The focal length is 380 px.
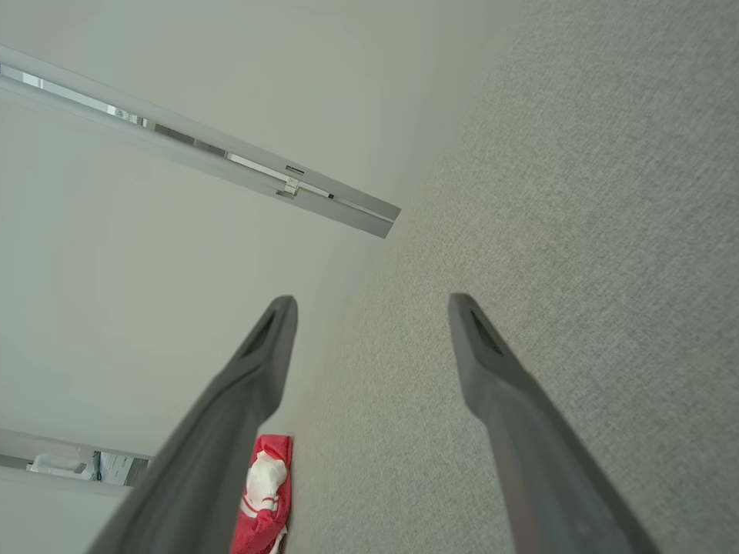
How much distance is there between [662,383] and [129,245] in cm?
88.6

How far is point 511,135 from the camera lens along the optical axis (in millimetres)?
278

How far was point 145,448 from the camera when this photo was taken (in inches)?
44.40

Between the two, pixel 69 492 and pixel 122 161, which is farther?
pixel 69 492

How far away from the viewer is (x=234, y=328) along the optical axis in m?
0.913

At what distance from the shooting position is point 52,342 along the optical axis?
2.917ft

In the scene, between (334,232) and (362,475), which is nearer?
(362,475)

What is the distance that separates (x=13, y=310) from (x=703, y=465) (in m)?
1.173

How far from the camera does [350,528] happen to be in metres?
0.316

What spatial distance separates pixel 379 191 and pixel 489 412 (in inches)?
27.88

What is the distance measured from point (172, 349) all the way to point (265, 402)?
983mm

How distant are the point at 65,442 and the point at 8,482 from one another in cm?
24.7

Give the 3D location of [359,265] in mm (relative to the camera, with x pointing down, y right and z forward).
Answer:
(-27, -23, 847)

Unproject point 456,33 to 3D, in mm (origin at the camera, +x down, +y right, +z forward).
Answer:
(-401, 144, 620)

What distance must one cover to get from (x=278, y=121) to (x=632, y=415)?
673 mm

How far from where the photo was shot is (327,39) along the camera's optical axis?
608mm

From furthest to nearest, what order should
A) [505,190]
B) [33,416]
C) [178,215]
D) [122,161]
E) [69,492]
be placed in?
[33,416], [69,492], [178,215], [122,161], [505,190]

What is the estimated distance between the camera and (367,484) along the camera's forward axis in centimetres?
31.2

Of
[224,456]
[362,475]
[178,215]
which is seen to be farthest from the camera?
[178,215]

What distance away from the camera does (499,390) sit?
3.10 inches

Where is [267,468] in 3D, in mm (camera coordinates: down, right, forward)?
(263, -140, 515)

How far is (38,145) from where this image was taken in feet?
2.138

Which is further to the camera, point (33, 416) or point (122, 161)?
point (33, 416)
